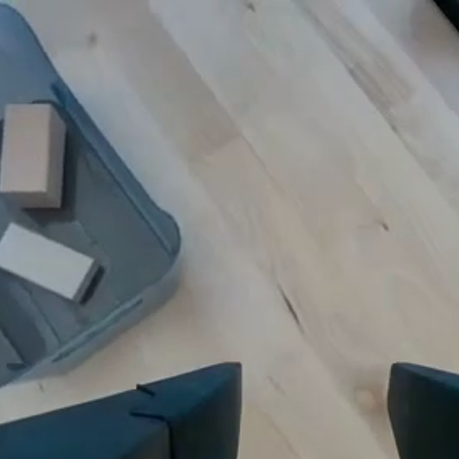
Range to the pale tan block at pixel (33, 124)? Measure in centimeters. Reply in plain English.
The z-distance from the camera to the pale tan block at pixel (33, 124) is 34.1 centimeters.
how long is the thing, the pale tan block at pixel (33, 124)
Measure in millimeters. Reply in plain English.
In real life, the pale tan block at pixel (33, 124) is about 67 millimeters long.
